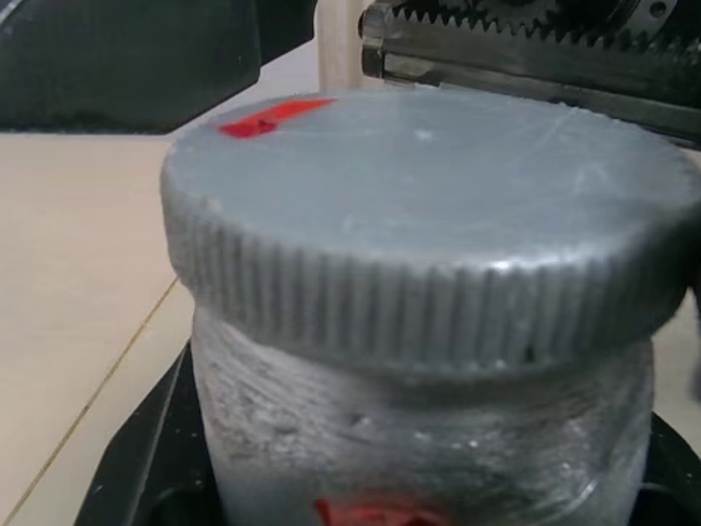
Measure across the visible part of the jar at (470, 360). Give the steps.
Real size: about 4.6 cm
Opposite edges: (194, 352), (651, 366)
Size in pixels = sqrt((651 - 194)^2 + (366 - 352)^2) = 457 px
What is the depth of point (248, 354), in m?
0.06
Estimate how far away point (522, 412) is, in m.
0.05
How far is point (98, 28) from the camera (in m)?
0.06
